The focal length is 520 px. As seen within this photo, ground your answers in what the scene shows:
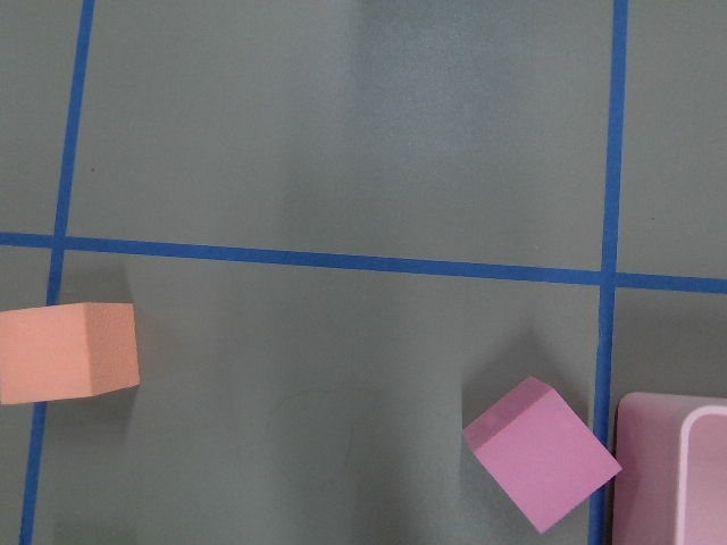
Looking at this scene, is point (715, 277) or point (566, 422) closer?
point (566, 422)

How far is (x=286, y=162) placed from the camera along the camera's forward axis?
0.387 meters

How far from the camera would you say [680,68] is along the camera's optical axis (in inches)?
14.35

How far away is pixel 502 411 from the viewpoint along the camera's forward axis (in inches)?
13.15

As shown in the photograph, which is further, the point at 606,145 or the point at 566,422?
the point at 606,145

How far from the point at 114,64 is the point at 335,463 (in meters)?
0.344

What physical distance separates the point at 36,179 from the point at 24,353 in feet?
0.479

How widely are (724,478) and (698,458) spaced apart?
0.021m

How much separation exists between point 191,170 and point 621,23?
0.329 m

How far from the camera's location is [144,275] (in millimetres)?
391

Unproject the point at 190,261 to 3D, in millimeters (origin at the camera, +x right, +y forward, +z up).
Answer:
(-129, 389, 7)

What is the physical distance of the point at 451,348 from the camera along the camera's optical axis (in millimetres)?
369

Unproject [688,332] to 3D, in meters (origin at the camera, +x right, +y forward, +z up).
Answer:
(0.221, 0.355, -0.042)

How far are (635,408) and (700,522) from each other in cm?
9.8

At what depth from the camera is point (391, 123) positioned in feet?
1.252

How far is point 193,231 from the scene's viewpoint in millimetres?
390

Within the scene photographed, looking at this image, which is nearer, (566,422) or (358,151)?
(566,422)

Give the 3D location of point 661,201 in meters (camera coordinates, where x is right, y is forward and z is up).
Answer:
(0.206, 0.361, 0.048)

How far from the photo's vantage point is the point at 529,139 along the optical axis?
372 millimetres

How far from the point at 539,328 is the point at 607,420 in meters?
0.076

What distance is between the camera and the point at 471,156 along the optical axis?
14.76 inches
